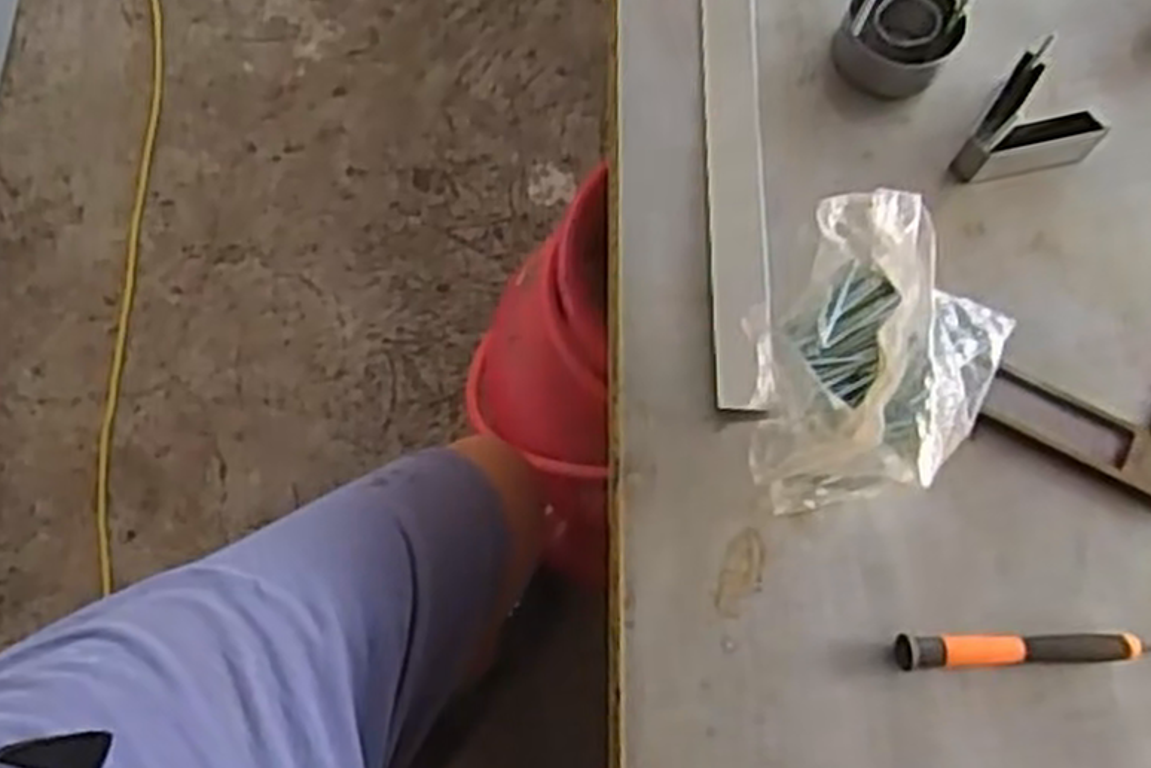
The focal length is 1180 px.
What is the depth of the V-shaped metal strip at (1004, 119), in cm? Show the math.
Edge pixels: (1050, 40), (956, 183)
Physical size ≈ 8.0 cm
Apparent size = sqrt((1050 - 956)^2 + (183 - 40)^2) = 171 px
Distance from the camera = focal length * physical size / apparent size = 1180 * 8.0 / 171 = 55.2 cm
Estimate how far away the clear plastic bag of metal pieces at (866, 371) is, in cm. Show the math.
Edge pixels: (910, 192), (793, 516)
Physical size ≈ 14.5 cm
Apparent size = sqrt((910 - 793)^2 + (516 - 192)^2) = 344 px
Distance from the camera = focal length * physical size / apparent size = 1180 * 14.5 / 344 = 49.7 cm
